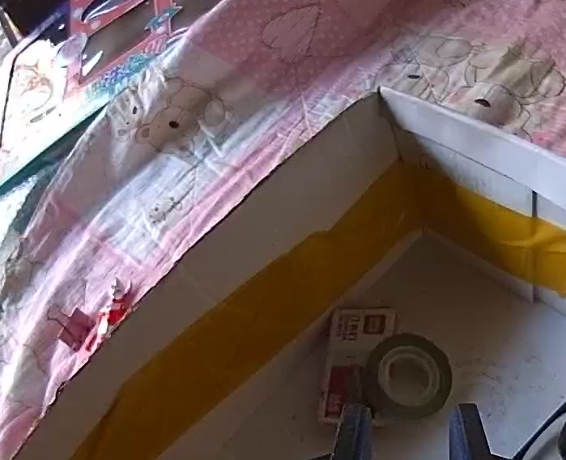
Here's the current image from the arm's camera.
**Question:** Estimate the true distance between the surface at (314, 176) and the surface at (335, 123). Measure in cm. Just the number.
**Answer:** 2.8

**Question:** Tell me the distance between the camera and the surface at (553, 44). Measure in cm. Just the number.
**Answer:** 40.2

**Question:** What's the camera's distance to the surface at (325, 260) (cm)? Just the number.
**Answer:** 27.8

